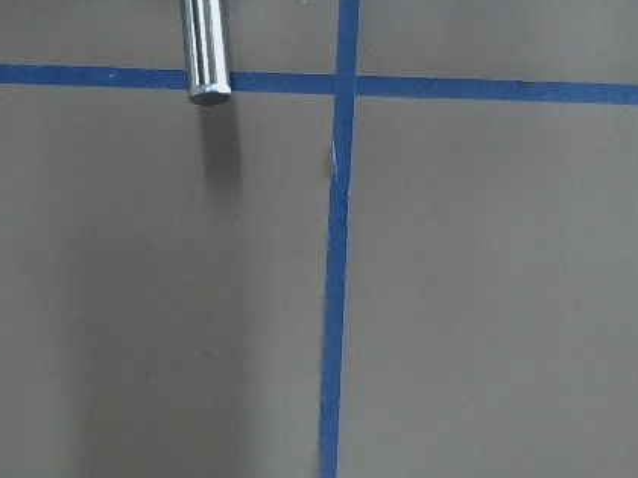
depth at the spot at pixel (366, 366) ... 353 mm
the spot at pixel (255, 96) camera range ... 350 mm
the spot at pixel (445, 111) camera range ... 349 mm
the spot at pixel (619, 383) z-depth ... 351 mm
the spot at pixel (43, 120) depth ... 352 mm
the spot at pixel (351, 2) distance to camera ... 348 mm
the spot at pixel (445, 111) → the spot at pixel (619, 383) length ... 157 mm
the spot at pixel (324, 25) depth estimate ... 348 mm
